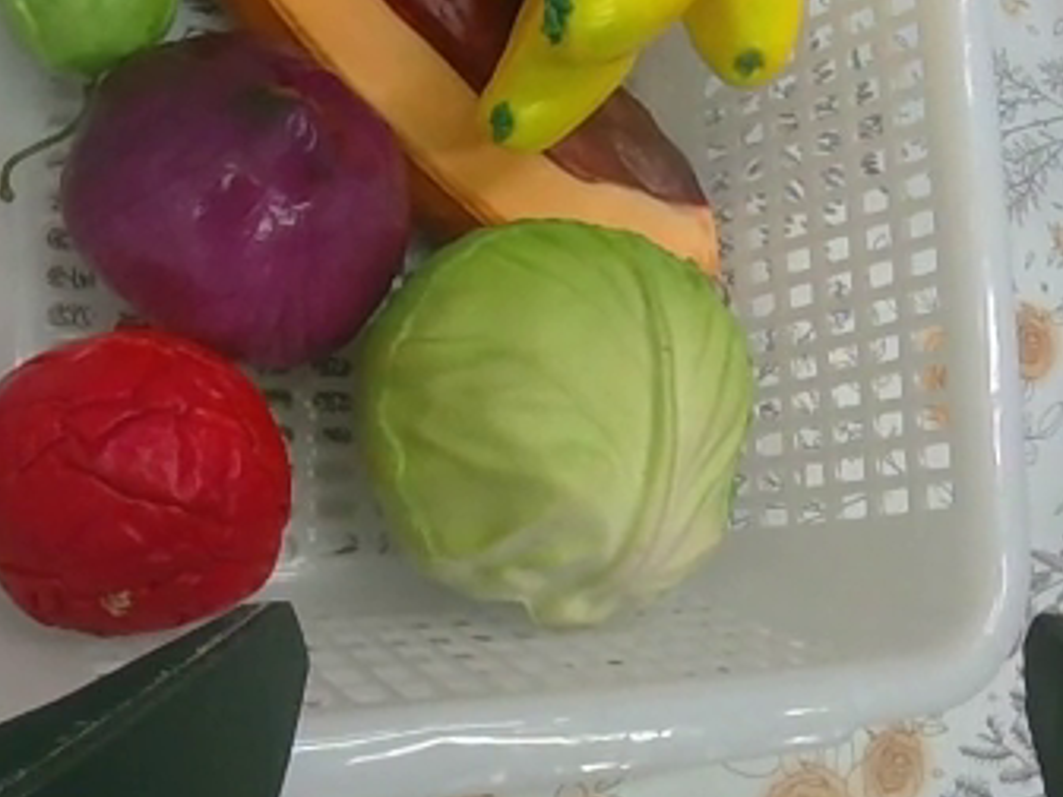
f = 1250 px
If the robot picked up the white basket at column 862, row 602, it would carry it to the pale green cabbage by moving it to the left in the frame.
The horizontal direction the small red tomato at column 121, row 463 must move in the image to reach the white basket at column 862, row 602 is right.
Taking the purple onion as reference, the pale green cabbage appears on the right side in the photo.
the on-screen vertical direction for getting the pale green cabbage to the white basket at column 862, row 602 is down
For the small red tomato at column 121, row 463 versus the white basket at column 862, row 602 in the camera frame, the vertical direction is up.
